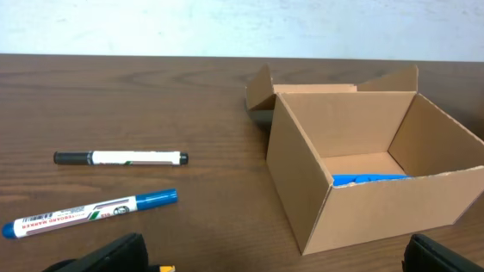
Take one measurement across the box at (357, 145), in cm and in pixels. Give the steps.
Actual size ≈ 22.0 cm
Endpoints: (268, 164), (460, 124)
Size in pixels = √((460 - 268)² + (164 - 124)²) = 196 px
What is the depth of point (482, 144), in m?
0.281
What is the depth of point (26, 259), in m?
0.227
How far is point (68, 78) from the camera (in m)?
0.448
